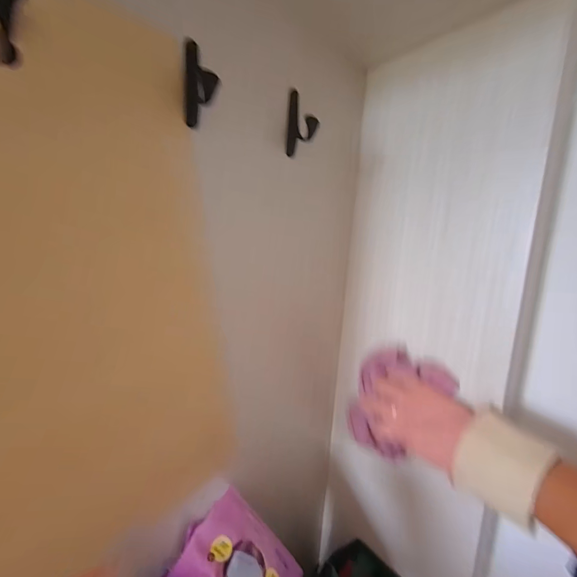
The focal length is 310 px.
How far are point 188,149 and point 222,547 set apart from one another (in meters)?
0.524

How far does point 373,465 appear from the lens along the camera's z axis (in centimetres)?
49.7

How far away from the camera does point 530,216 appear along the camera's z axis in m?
0.333

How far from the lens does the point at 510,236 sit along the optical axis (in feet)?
1.137

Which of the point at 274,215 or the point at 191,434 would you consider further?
the point at 274,215

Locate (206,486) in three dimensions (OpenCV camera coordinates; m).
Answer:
(-0.118, 0.286, 0.450)

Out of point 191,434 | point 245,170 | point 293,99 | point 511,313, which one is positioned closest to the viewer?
point 511,313

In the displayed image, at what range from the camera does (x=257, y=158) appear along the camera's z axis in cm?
51.2

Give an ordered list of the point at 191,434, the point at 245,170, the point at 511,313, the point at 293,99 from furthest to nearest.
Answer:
the point at 245,170, the point at 191,434, the point at 293,99, the point at 511,313

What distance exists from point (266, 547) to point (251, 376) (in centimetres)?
22.6

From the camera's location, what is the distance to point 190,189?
1.559 feet

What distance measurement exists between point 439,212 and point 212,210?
33.3 centimetres

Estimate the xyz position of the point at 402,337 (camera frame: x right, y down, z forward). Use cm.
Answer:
(16.6, 7.1, 45.3)

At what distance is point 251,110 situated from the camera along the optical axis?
489 millimetres

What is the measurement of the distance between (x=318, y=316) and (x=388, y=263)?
15.8cm

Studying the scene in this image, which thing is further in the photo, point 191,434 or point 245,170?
point 245,170

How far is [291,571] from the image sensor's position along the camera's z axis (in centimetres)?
40.5

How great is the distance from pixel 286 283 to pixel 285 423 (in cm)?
23.6

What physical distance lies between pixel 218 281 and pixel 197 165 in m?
0.183

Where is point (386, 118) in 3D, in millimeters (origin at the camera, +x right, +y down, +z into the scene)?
(145, -250, 459)

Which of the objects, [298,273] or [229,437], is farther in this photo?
[298,273]

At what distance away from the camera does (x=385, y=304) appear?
0.473 m

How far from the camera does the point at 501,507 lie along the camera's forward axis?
30.6 centimetres
